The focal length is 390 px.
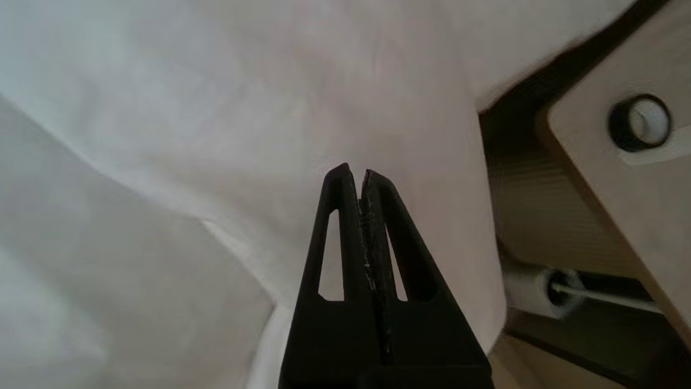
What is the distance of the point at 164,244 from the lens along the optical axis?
0.193 m

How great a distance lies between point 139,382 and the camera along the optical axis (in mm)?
191

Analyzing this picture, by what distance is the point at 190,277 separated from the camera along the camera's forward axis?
0.201 m

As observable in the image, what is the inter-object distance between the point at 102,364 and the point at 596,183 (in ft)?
1.397

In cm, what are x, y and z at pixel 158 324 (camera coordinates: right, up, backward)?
(-9.5, -6.5, -19.3)

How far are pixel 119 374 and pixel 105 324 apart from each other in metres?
0.028

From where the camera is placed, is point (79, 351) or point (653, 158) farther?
point (653, 158)

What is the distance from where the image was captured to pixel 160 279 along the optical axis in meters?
0.192

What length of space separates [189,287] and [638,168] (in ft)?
1.397

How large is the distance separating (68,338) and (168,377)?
52 mm

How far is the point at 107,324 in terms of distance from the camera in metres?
0.179

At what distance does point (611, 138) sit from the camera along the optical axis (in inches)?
15.37

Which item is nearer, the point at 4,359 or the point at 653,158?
the point at 4,359

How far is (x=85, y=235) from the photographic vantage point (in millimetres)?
175

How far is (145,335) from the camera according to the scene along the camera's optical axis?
18.9cm

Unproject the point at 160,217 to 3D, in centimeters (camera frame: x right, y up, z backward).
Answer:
(-9.3, -1.2, -19.2)
